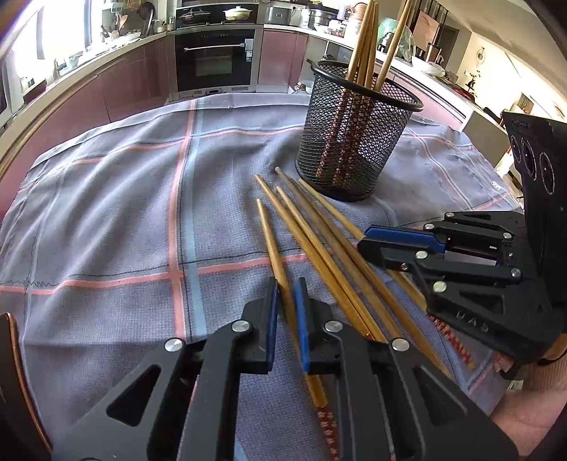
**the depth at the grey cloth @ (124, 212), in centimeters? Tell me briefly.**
The grey cloth @ (124, 212) sits 13.6 cm from the camera.

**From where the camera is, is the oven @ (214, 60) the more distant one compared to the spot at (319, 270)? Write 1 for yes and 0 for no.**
1

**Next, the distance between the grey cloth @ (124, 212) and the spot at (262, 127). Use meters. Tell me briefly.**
The distance separating the grey cloth @ (124, 212) and the spot at (262, 127) is roughly 0.168 m.

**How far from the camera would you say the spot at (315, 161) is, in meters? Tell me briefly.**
From the viewpoint of this photo, the spot at (315, 161) is 0.169 m away.

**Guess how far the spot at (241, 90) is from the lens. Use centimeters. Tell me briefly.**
In camera coordinates, the spot at (241, 90) has a depth of 193.4 cm.

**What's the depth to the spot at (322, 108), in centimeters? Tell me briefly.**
From the viewpoint of this photo, the spot at (322, 108) is 13.6 cm away.

